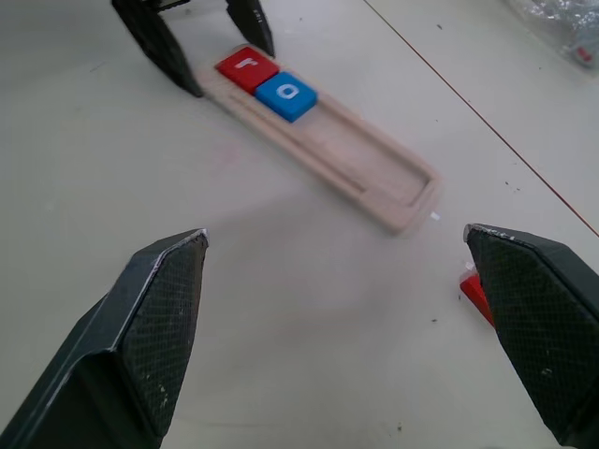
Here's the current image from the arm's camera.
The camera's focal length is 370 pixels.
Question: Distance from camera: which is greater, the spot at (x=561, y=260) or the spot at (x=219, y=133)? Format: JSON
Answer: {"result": "spot at (x=219, y=133)"}

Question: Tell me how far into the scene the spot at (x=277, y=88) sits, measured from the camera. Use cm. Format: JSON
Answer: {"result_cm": 23.4}

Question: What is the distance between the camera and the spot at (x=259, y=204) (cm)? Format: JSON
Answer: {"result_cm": 19.6}

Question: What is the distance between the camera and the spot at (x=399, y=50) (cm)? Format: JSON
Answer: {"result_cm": 28.8}

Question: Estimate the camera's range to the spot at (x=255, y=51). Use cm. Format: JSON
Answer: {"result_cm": 24.8}

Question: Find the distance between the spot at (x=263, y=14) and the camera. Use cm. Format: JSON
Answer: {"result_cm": 24.9}

